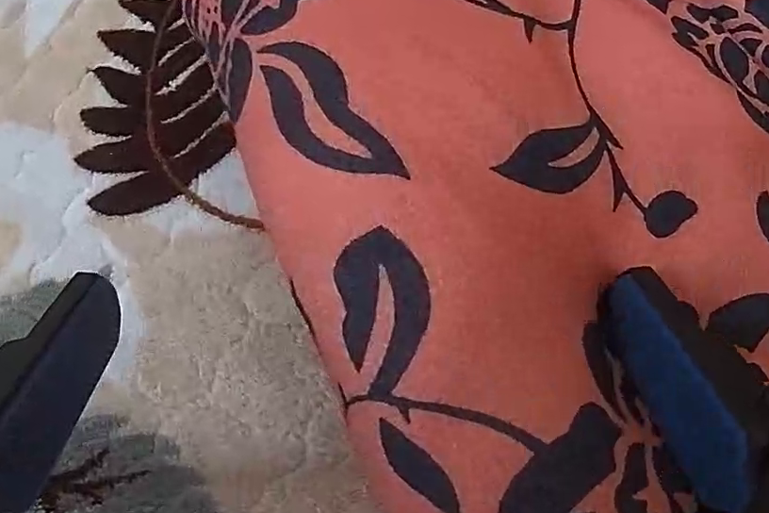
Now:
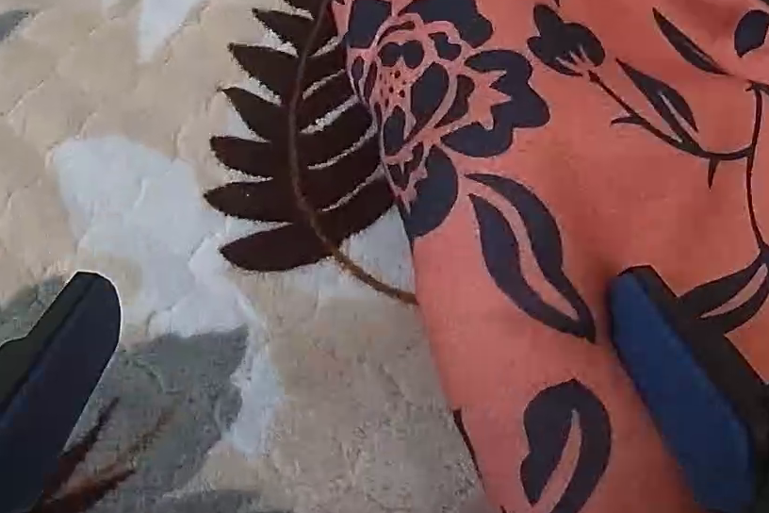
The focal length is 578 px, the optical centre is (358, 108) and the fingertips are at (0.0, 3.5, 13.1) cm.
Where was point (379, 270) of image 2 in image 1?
[225, 202]
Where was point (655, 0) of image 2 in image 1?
out of view
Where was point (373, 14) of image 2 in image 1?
out of view
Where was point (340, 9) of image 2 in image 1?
out of view
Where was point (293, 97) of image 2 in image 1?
[150, 66]
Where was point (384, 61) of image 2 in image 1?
out of view
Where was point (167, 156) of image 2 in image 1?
[45, 131]
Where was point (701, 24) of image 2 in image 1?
out of view
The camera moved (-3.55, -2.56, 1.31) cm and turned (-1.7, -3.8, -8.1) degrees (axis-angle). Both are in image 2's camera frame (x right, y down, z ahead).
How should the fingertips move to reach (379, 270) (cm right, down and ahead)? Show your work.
Same point in image 1: (225, 202)
Lens distortion: small
Without the rotation = (225, 202) rotated by (1.7, 3.8, 8.1) degrees = (255, 167)
Parallax in x = 255 - 379 = -124 px
Pixels from centre = 255 - 358 = -103 px
Depth = (focal length * move right - pixels from centre * move ahead) / parallax = (578 * (-3.55) - (-103) * 1.31) / (-124) = (-2051.9 - (-134.93)) / (-124) = -1916.97 / (-124) = 15.5 cm
Right of the camera = (x - centre x) * depth / focal length = (379 - 358) * 15.5 / 578 = 0.6 cm
Down from the camera = (y - centre y) * depth / focal length = (270 - 108) * 15.5 / 578 = 4.3 cm
Offset = (right, down, depth) - fingertips = (0.6, 4.3, 15.5) - (0.0, 3.5, 13.1) = (0.6, 0.8, 2.4) cm
Between the fingers? no
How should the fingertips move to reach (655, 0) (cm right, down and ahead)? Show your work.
Same point in image 1: out of view, so can't triangulate
Depth ~ 16.0 cm
Right of the camera ~ 9.2 cm
Down from the camera ~ -3.4 cm
Offset = (right, down, depth) - fingertips = (9.2, -3.4, 16.0) - (0.0, 3.5, 13.1) = (9.2, -6.9, 2.9) cm
Between the fingers? no
